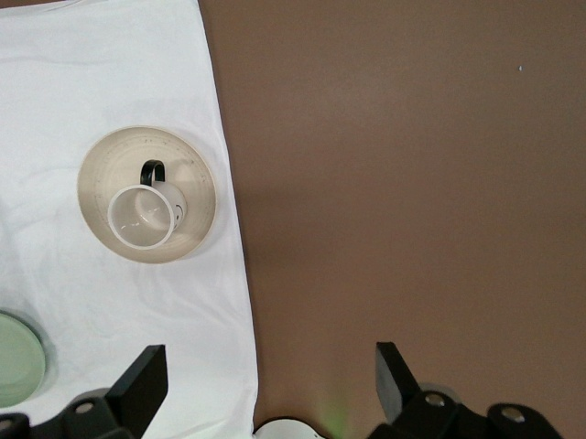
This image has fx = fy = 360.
Q1. Measure how much further back the spot at pixel <141, 273> is relative to the spot at pixel <473, 27>. [centimeters] Round it. Return JSON.
A1. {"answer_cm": 9}

Q2. Measure how much further back the spot at pixel <208, 390> is relative to the spot at pixel <157, 238>. [centimeters] Round it. Return JSON.
A2. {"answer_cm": 9}

Q3. In this photo, does the spot at pixel <330, 179> lie less than 80 cm from the point the shot was taken from? Return JSON.
A3. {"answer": true}

